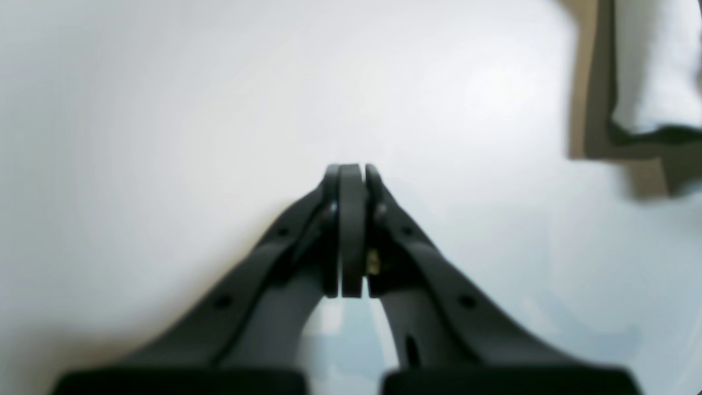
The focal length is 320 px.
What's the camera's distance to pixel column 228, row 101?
13.5 centimeters
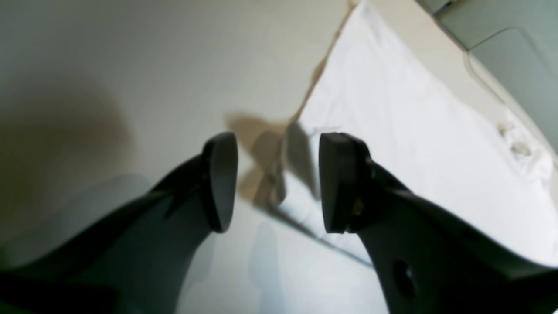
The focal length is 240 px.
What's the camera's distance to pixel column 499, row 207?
36.0 centimeters
